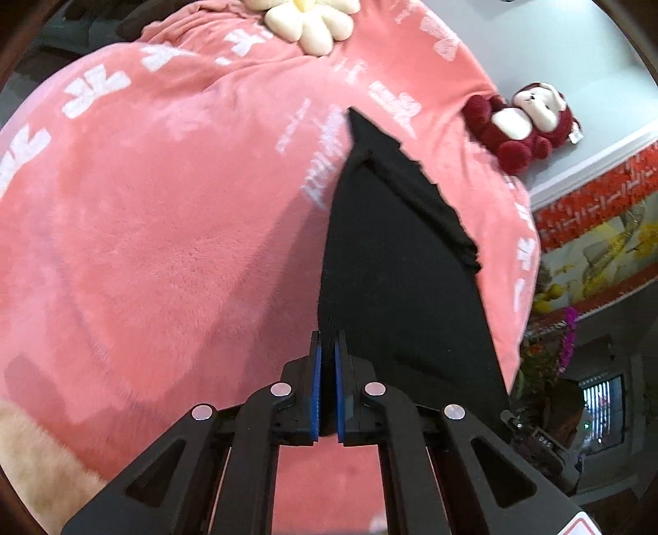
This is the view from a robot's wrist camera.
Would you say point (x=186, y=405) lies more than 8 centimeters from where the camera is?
Yes.
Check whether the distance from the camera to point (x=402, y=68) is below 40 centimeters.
No.
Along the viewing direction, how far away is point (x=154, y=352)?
About 14.6 centimeters.
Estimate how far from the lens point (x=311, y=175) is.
About 29.9 centimeters.
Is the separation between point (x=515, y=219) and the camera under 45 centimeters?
No.
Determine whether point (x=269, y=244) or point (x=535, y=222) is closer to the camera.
Point (x=269, y=244).
